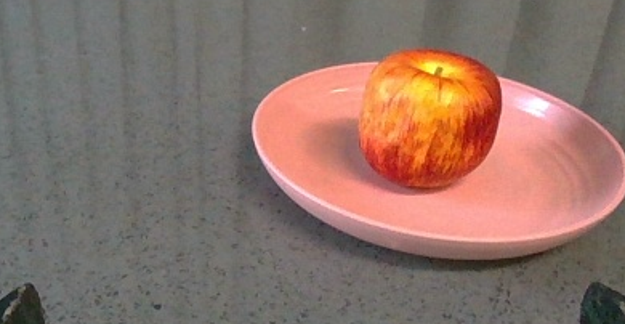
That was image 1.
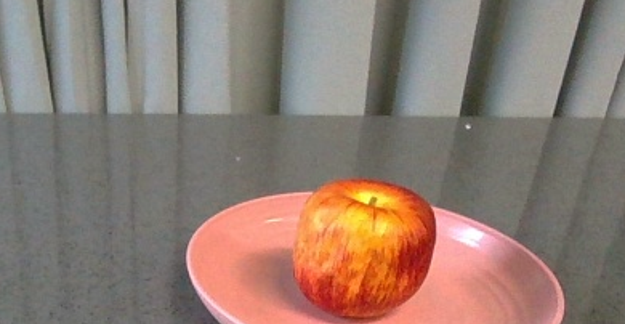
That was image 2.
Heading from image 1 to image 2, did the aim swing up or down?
Up.
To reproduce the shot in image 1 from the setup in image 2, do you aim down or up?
Down.
